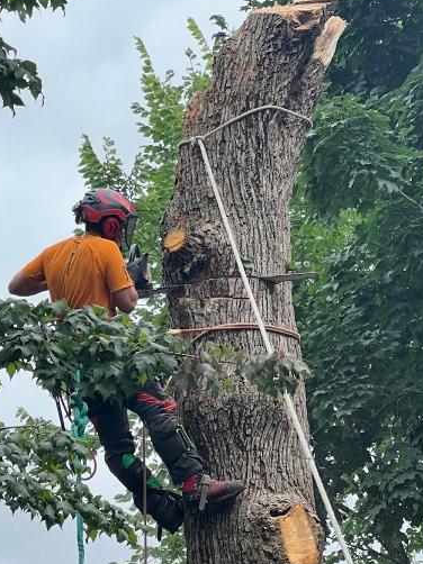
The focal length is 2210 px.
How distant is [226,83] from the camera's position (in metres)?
10.8

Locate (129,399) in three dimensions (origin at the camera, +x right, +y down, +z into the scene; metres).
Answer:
(-0.33, 0.48, 9.02)

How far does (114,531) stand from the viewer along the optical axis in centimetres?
931

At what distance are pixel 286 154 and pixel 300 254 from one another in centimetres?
1253

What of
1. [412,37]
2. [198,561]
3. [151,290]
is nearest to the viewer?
[198,561]

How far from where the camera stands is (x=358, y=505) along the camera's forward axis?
20.6m

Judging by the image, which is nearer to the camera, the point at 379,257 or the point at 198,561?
the point at 198,561

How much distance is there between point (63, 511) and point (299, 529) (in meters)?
1.12

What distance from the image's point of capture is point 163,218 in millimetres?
10267

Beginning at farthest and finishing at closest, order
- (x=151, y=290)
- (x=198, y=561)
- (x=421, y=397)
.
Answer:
(x=421, y=397)
(x=151, y=290)
(x=198, y=561)

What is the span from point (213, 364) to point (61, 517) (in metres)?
1.08

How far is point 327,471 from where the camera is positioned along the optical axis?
65.7ft

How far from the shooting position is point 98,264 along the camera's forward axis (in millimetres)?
9564

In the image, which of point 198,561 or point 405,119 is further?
point 405,119

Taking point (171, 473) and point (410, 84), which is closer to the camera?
point (171, 473)

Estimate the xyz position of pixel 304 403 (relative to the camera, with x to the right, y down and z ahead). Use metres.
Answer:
(0.39, 0.52, 9.35)

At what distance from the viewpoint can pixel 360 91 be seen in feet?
73.1

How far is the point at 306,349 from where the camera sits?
1937cm

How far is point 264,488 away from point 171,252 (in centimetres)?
153

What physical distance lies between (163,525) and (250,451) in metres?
0.60

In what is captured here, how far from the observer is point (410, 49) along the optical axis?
73.4 feet

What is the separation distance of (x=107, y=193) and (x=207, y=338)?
97cm

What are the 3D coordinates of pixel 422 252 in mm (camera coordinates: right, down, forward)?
(1776, -251, 18603)
